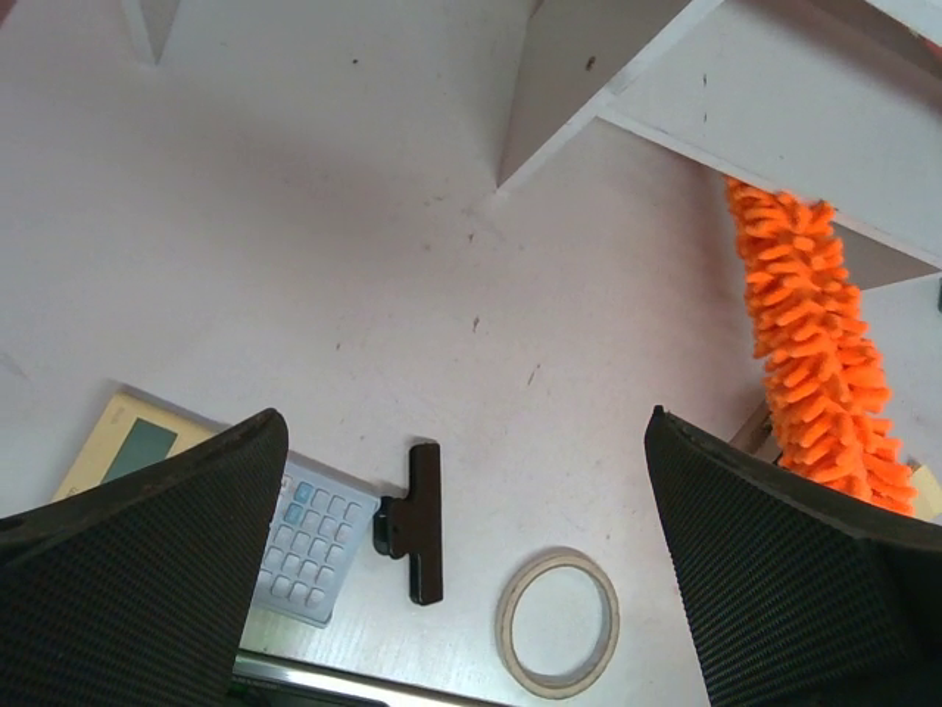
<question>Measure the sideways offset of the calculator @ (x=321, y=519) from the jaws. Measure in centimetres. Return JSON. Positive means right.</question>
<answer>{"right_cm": -8.6}</answer>
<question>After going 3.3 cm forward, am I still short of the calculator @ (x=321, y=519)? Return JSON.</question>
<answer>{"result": true}</answer>
